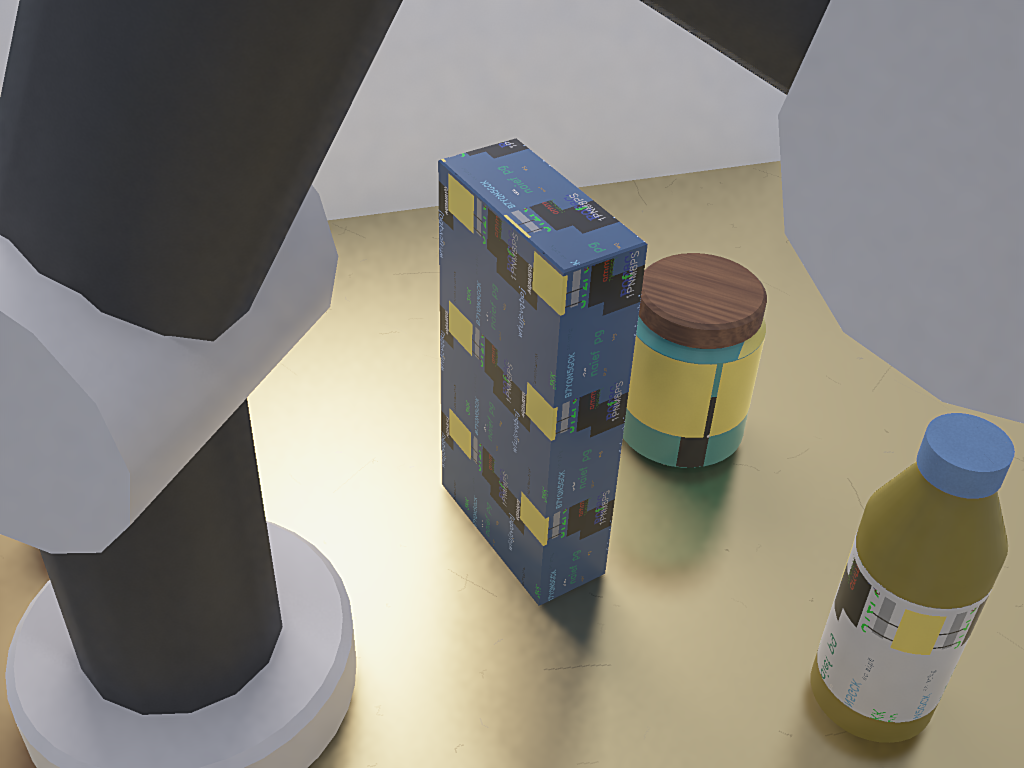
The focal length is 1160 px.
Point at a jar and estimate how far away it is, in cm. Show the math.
Location: (694, 359)
Edge pixels: (683, 466), (711, 255)
Size in the image = √((711 - 683)² + (466 - 255)²) = 213 px
Physical size ≈ 10.7 cm
Distance from the camera = focal length × physical size / size in the image = 1160 × 10.7 / 213 = 58.3 cm
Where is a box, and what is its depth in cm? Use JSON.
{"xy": [534, 360], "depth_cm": 45.1}
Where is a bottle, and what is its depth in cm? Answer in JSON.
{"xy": [915, 583], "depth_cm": 42.1}
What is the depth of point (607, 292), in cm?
42.9
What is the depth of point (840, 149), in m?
0.200
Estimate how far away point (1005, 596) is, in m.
0.544
